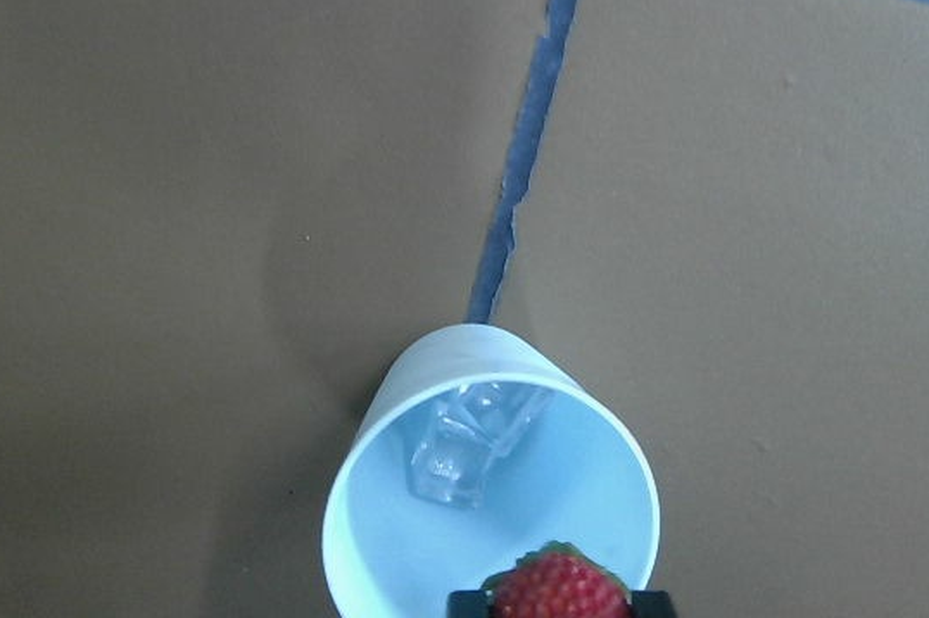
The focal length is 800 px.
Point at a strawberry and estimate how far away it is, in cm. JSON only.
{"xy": [555, 582], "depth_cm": 14.6}
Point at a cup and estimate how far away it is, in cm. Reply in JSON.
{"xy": [577, 484], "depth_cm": 23.0}
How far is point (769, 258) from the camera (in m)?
0.270
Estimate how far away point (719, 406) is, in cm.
27.5
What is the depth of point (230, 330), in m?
0.253
